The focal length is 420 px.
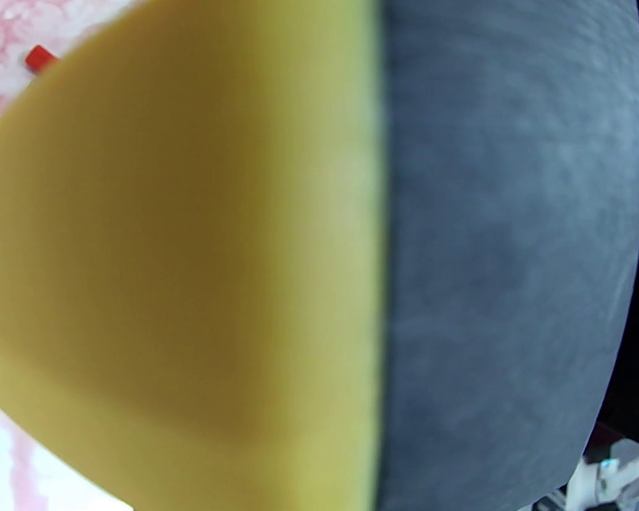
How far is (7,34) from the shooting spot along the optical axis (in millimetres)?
207

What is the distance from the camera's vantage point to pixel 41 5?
0.767ft

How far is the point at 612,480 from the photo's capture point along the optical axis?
62.3 centimetres

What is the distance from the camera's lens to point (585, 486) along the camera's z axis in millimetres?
651

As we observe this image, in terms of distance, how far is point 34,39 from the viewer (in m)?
0.226
